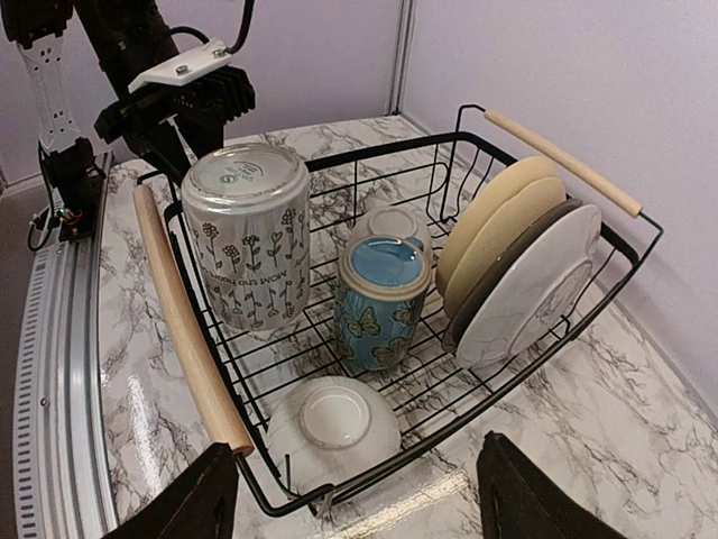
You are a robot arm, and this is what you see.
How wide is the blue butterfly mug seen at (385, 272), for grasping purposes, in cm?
about 7.8 centimeters

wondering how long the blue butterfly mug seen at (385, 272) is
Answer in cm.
about 13.4 centimeters

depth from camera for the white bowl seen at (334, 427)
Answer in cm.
about 27.6 centimeters

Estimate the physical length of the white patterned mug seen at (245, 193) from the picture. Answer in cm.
about 13.6 centimeters

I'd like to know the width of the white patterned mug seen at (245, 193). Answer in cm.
about 7.7 centimeters

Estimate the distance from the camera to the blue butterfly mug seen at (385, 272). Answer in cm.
about 32.9 centimeters

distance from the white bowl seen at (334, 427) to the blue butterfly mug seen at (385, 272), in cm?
about 13.5 centimeters

